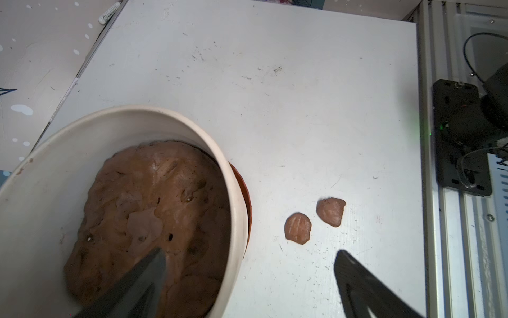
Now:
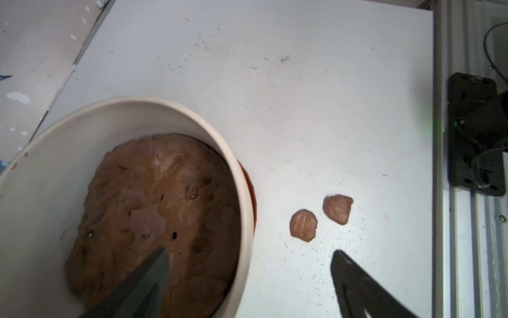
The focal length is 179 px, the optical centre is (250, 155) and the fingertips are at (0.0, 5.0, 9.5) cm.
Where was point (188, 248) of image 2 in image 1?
[183, 250]
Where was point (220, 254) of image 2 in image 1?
[214, 254]
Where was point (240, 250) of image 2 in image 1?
[230, 246]
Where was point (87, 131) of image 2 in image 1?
[89, 139]
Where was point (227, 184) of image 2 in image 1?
[220, 187]
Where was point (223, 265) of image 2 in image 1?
[217, 264]
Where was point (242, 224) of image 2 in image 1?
[232, 220]
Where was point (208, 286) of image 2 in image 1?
[202, 286]
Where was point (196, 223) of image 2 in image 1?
[192, 225]
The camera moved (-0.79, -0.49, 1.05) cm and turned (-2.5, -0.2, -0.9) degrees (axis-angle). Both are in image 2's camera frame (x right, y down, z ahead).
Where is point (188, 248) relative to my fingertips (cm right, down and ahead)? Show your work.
Match in image 1: (183, 250)
Lens distortion: small
Without the rotation = (183, 250) rotated by (2.5, 0.2, 0.9) degrees = (184, 239)
Shift in y = 239 − 248 = -9 px, too small to triangulate
Depth ≈ 17.3 cm
Right of the camera ≈ -6.1 cm
Down from the camera ≈ 8.5 cm
Offset = (right, down, depth) − fingertips = (-6.1, 8.5, 17.3) − (0.0, 5.0, 9.5) = (-6.1, 3.5, 7.8) cm
Would closing now pinch that exact spot? no
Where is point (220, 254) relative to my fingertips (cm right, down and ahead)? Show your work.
Match in image 1: (214, 254)
Lens distortion: small
Without the rotation = (214, 254) rotated by (2.5, 0.2, 0.9) degrees = (214, 243)
Shift in y = 243 − 254 = -11 px
Pixels from centre = 243 − 155 = 88 px
Depth = (focal length × move down − pixels from centre × move ahead) ÷ shift = (179 × (-0.49) − 88 × 1.05) ÷ (-11) = (-87.71 − 92.4) ÷ (-11) = -180.11 ÷ (-11) = 16.4 cm
Right of the camera ≈ -2.8 cm
Down from the camera ≈ 8.5 cm
Offset = (right, down, depth) − fingertips = (-2.8, 8.5, 16.4) − (0.0, 5.0, 9.5) = (-2.8, 3.5, 6.9) cm
Would closing now pinch that exact spot? no
